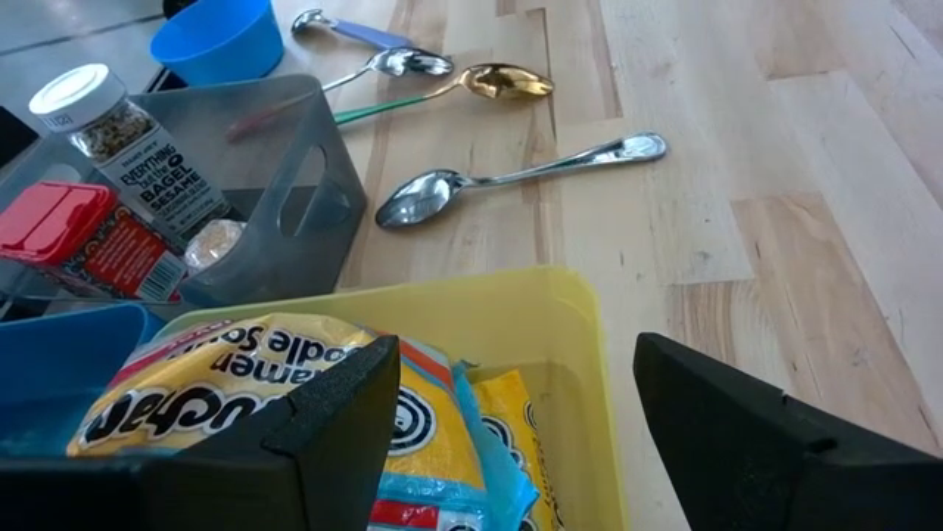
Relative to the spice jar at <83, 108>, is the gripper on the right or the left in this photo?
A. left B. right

B

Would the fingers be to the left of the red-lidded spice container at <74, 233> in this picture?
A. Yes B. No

B

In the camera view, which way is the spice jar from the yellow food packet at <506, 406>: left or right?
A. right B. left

B

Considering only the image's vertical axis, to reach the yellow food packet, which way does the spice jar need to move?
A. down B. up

A

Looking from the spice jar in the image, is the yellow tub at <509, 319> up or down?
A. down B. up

A

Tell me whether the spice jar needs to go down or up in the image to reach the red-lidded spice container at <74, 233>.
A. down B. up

A

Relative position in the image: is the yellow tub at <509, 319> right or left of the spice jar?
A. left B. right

B

